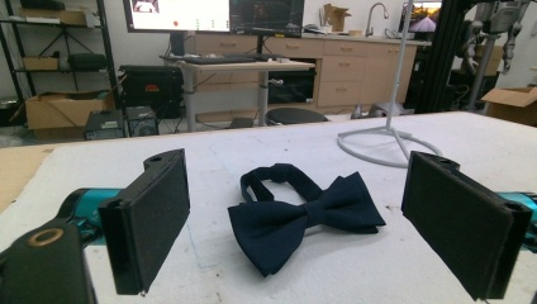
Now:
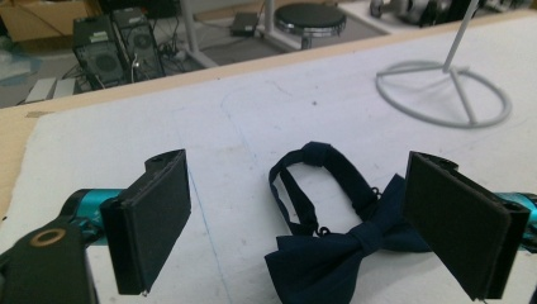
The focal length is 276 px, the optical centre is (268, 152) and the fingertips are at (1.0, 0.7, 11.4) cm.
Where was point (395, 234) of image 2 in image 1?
[336, 210]
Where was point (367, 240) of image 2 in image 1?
[312, 209]
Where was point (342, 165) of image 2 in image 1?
[301, 178]
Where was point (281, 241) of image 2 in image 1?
[243, 203]
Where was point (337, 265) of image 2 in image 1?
[286, 223]
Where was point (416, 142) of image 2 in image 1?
[365, 174]
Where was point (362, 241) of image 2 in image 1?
[308, 209]
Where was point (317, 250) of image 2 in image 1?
[270, 208]
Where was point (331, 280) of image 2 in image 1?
[280, 233]
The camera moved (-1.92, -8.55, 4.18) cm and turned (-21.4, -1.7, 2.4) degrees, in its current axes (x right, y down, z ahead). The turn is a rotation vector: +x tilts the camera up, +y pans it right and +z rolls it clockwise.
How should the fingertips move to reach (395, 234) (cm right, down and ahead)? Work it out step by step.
Match in image 1: (336, 210)
Lens distortion: small
Corrected for the turn = (336, 210) rotated by (21.4, 1.7, -2.4) degrees = (345, 103)
Parallax in y = 103 - 234 = -131 px
Pixels from centre = 103 - 152 = -49 px
Depth = (focal length × move down - pixels from centre × move ahead) / parallax = (276 × (-8.55) - (-49) × 4.18) / (-131) = (-2359.8 - (-204.82)) / (-131) = -2154.98 / (-131) = 16.5 cm
Right of the camera = (x - centre x) × depth / focal length = (395 - 268) × 16.5 / 276 = 7.6 cm
Down from the camera = (y - centre y) × depth / focal length = (234 - 152) × 16.5 / 276 = 4.9 cm
From the fingertips = (right, down, depth) - fingertips = (7.6, 4.9, 16.5) - (1.0, 0.7, 11.4) = (6.6, 4.2, 5.1) cm
Between the fingers? no
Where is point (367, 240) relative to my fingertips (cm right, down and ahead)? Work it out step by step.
Match in image 1: (312, 209)
Lens distortion: small
Corrected for the turn = (312, 209) rotated by (21.4, 1.7, -2.4) degrees = (320, 103)
Parallax in y = 103 - 240 = -137 px
Pixels from centre = 103 - 152 = -49 px
Depth = (focal length × move down - pixels from centre × move ahead) / parallax = (276 × (-8.55) - (-49) × 4.18) / (-137) = (-2359.8 - (-204.82)) / (-137) = -2154.98 / (-137) = 15.7 cm
Right of the camera = (x - centre x) × depth / focal length = (367 - 268) × 15.7 / 276 = 5.6 cm
Down from the camera = (y - centre y) × depth / focal length = (240 - 152) × 15.7 / 276 = 5.0 cm
From the fingertips = (right, down, depth) - fingertips = (5.6, 5.0, 15.7) - (1.0, 0.7, 11.4) = (4.6, 4.3, 4.3) cm
Between the fingers? no
